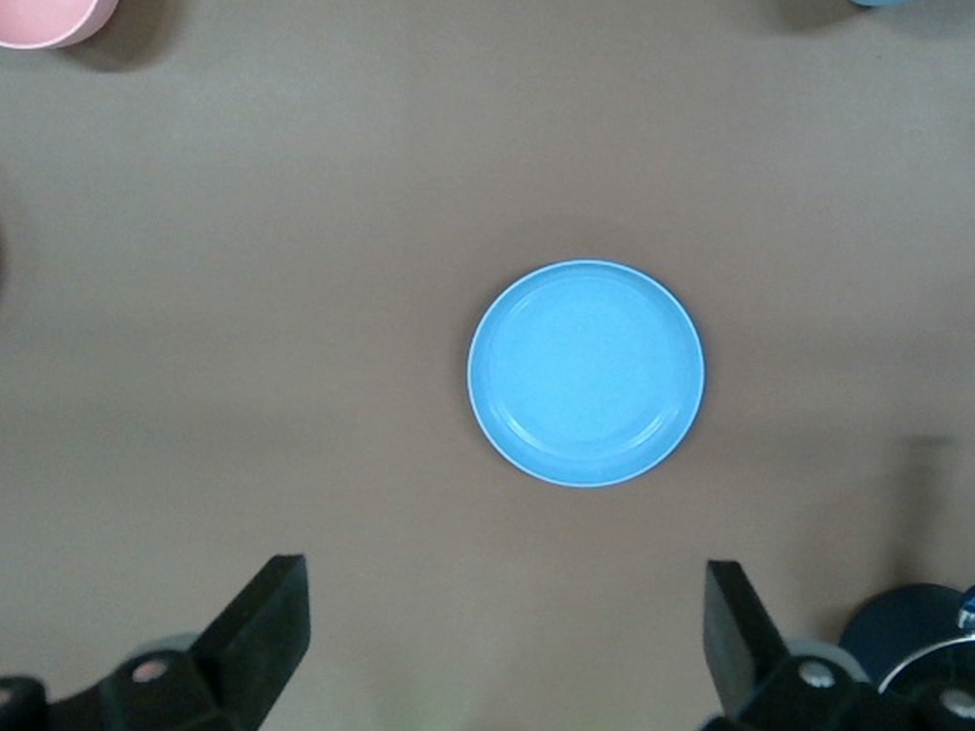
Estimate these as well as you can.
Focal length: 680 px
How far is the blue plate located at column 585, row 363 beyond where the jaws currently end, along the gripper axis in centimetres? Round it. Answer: ~42 cm
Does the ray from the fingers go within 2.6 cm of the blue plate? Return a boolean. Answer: False
